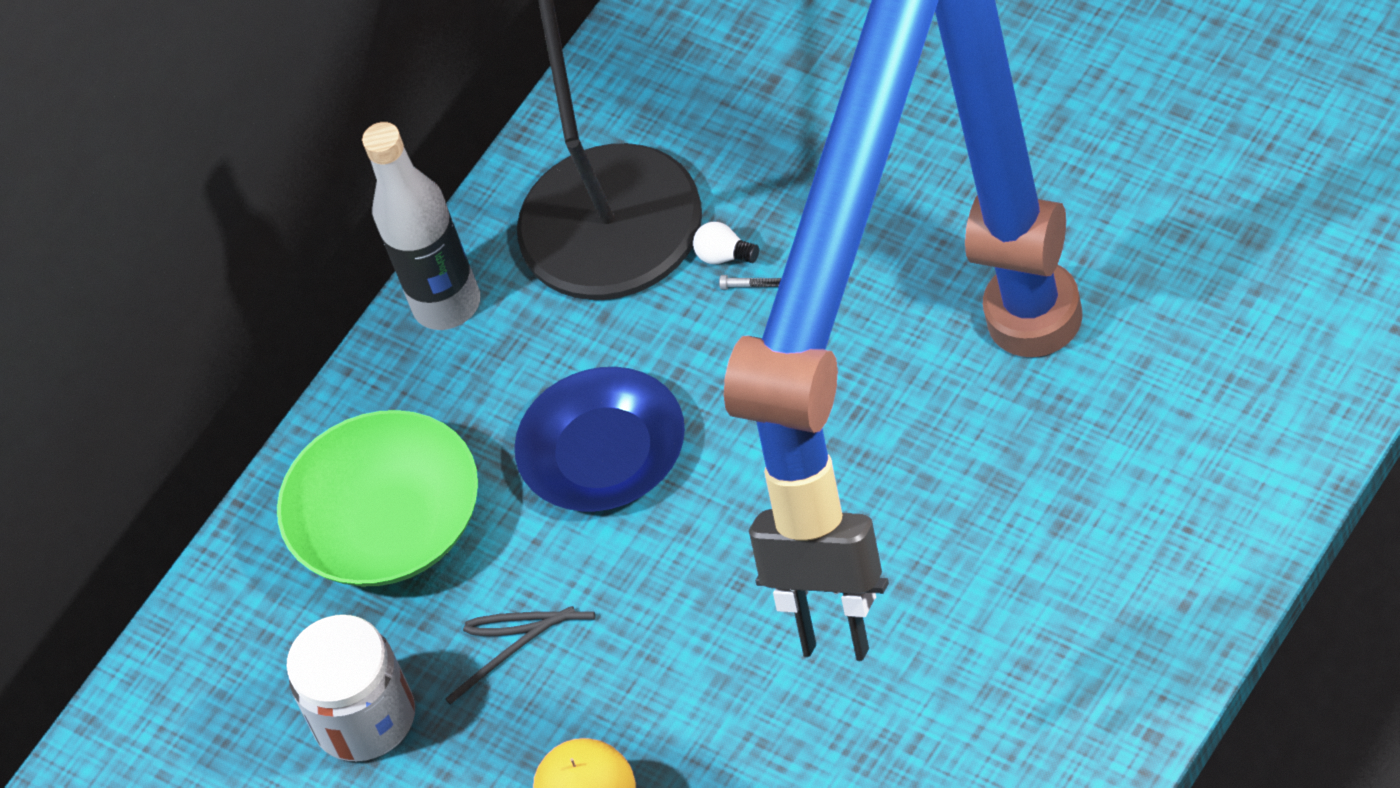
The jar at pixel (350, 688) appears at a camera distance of 3.71 m.
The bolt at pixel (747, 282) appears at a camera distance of 3.97 m.
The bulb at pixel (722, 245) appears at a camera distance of 3.97 m.
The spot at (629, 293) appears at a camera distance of 3.99 m.
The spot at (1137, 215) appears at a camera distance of 3.95 m.
